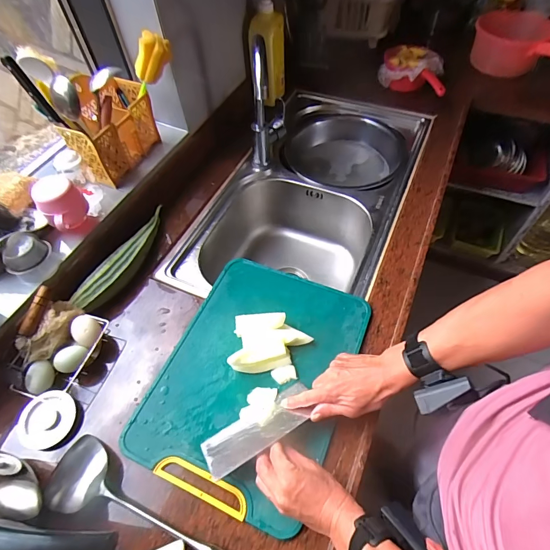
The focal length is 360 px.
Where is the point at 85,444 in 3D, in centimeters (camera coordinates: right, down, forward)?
(-29.4, 26.3, 56.1)

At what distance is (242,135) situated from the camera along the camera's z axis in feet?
3.156

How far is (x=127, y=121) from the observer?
0.727 m

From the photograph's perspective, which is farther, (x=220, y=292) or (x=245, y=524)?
(x=220, y=292)

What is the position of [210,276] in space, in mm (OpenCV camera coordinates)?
(-185, 4, 1031)

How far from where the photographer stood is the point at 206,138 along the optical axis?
891 mm

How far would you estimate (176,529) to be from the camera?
493 mm

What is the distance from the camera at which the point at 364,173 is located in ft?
3.426

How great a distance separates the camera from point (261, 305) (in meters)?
0.674

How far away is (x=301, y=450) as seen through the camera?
21.35 inches

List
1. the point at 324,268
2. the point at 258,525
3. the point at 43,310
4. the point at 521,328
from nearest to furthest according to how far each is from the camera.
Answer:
1. the point at 521,328
2. the point at 258,525
3. the point at 43,310
4. the point at 324,268

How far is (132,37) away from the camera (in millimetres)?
772

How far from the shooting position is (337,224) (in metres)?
0.969

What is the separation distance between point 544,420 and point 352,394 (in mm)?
237

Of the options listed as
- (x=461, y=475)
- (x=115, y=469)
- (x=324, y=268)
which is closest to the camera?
(x=461, y=475)

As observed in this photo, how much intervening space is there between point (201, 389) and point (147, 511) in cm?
17.7

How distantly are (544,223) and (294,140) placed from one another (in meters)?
1.130

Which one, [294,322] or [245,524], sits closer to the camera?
[245,524]

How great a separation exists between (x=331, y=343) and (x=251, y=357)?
5.69 inches

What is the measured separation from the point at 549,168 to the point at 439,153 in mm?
658

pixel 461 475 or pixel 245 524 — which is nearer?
pixel 461 475

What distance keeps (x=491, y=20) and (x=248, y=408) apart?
4.134ft

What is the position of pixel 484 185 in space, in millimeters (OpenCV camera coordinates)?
(780, -334, 1344)
